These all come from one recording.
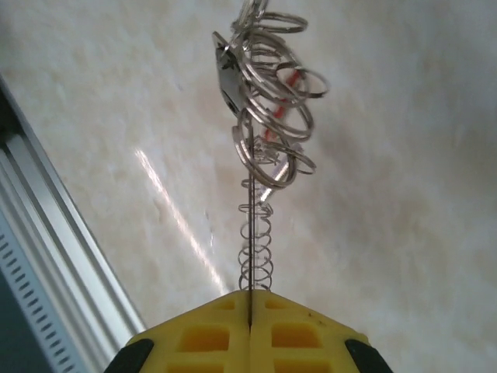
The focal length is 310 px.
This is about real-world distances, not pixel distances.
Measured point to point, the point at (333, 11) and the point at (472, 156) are 7.2 inches apart.
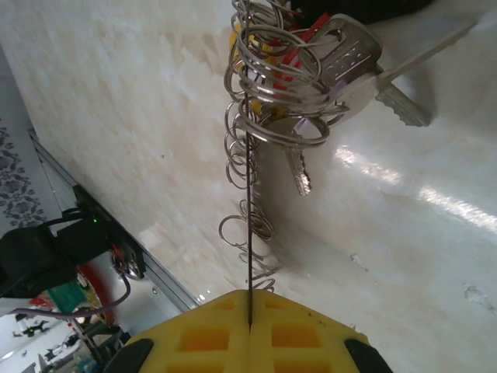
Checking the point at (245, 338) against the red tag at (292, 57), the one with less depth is the point at (245, 338).
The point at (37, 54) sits 15.0 inches from the camera.
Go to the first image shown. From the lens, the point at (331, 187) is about 11.4 inches away.
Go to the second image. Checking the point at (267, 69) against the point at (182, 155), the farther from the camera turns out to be the point at (182, 155).
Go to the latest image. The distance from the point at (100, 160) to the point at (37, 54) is 6.1 inches.
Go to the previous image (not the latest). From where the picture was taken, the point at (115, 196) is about 13.2 inches away.
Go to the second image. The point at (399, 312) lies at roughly 6.2 inches from the camera.
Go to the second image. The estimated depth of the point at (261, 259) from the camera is 8.8 inches.
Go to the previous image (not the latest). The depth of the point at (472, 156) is 10.4 inches.
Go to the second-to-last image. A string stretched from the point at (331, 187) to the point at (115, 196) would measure 9.0 inches.
